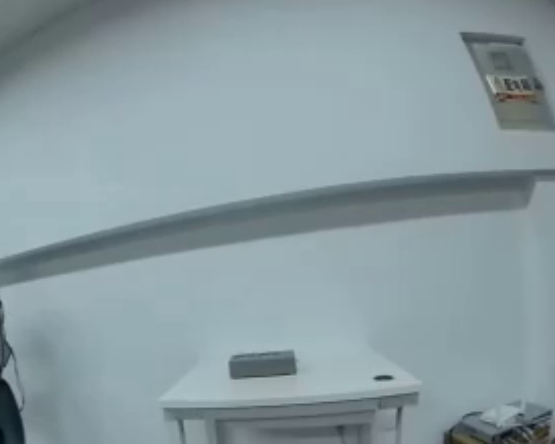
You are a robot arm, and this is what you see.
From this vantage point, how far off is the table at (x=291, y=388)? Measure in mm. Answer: It's about 898 mm away.
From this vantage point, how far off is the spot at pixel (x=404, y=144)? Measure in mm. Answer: It's about 1488 mm away.
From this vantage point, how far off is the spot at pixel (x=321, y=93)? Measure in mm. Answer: It's about 1538 mm away.
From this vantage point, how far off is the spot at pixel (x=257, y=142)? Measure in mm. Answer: It's about 1478 mm away.
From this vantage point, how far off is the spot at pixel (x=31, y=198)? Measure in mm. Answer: It's about 1431 mm away.
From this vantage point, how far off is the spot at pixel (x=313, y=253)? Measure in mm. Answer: It's about 1534 mm away.
